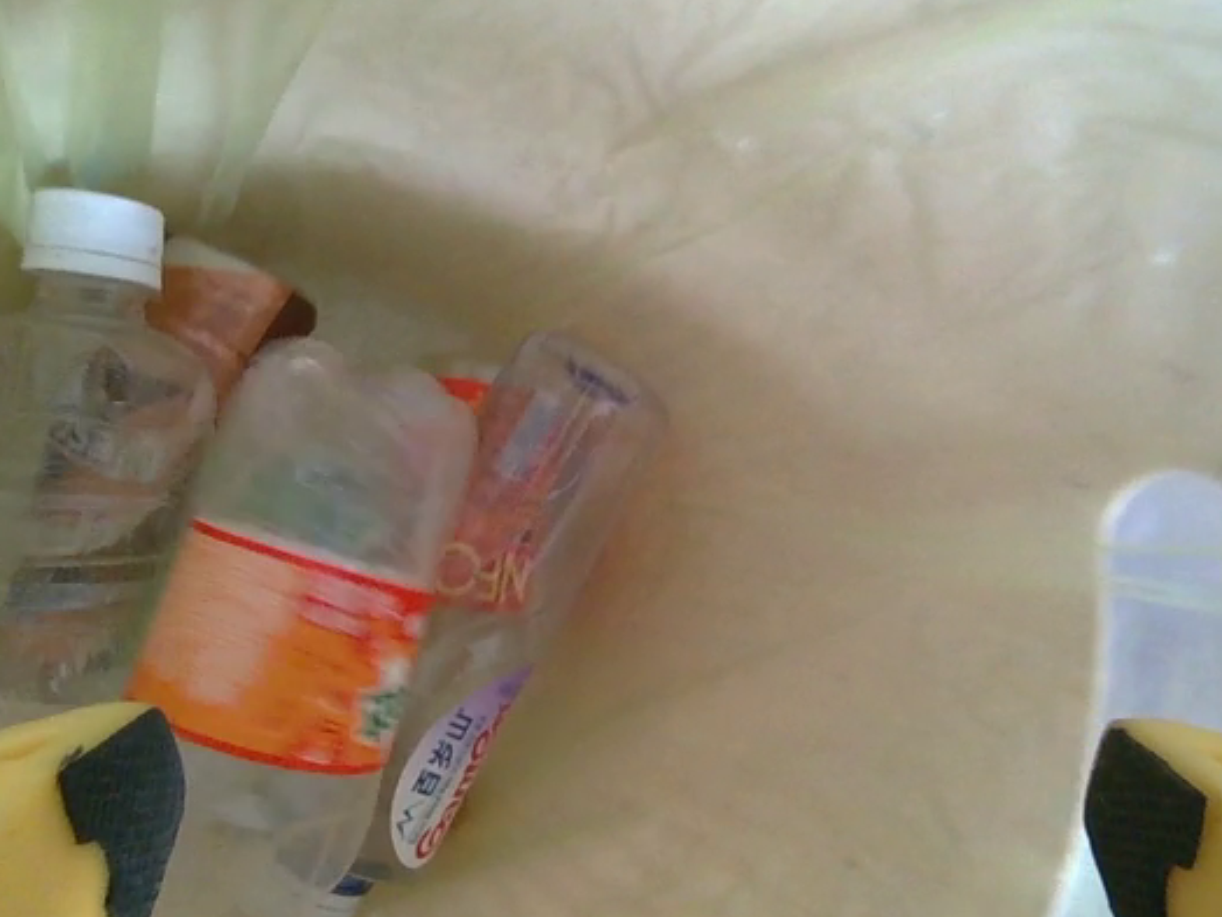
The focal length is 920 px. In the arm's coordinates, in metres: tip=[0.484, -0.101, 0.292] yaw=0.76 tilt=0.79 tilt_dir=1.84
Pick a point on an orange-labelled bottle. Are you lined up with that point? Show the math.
Orange-labelled bottle: pixel (281, 649)
Where the gripper would land, going straight down: (384, 686)
Gap right in the image ≈ -0.024 m
Gap up in the image ≈ 0.009 m
Image right, in the arm's axes = (cos(yaw), sin(yaw)) = (cos(0.76), sin(0.76)) = (0.725, 0.689)
Image up, in the arm's axes = (-sin(yaw), cos(yaw)) = (-0.689, 0.725)
Move = gap right × image right + gap up × image up = -0.024 × (0.725, 0.689) + 0.009 × (-0.689, 0.725) = (-0.024, -0.010) m
Target = tip + move = (0.484, -0.101) + (-0.024, -0.010) = (0.460, -0.111) m
Distance to move = √((-0.024)² + (-0.010)²) = 0.026 m
Lined up (within 0.02 m)? 0.026 ≥ 0.02, so no
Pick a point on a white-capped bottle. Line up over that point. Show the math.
White-capped bottle: pixel (71, 416)
Where the gripper would land, going straight down: (384, 686)
Gap right in the image ≈ -0.075 m
Gap up in the image ≈ 0.065 m
Image right, in the arm's axes = (cos(yaw), sin(yaw)) = (cos(0.76), sin(0.76)) = (0.725, 0.689)
Image up, in the arm's axes = (-sin(yaw), cos(yaw)) = (-0.689, 0.725)
Move = gap right × image right + gap up × image up = -0.075 × (0.725, 0.689) + 0.065 × (-0.689, 0.725) = (-0.099, -0.005) m
Target = tip + move = (0.484, -0.101) + (-0.099, -0.005) = (0.385, -0.106) m
Distance to move = √((-0.099)² + (-0.005)²) = 0.099 m
Lined up before moving (within 0.02 m)? 0.099 ≥ 0.02, so no
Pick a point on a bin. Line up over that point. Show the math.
Bin: pixel (899, 206)
Where the gripper would land, going straight down: (384, 686)
Gap right in the image ≈ 0.075 m
Gap up in the image ≈ 0.095 m
Image right, in the arm's axes = (cos(yaw), sin(yaw)) = (cos(0.76), sin(0.76)) = (0.725, 0.689)
Image up, in the arm's axes = (-sin(yaw), cos(yaw)) = (-0.689, 0.725)
Move = gap right × image right + gap up × image up = 0.075 × (0.725, 0.689) + 0.095 × (-0.689, 0.725) = (-0.011, 0.121) m
Target = tip + move = (0.484, -0.101) + (-0.011, 0.121) = (0.473, 0.020) m
Distance to move = √((-0.011)² + 0.121²) = 0.121 m
Lined up before moving (within 0.02 m)? 0.121 ≥ 0.02, so no
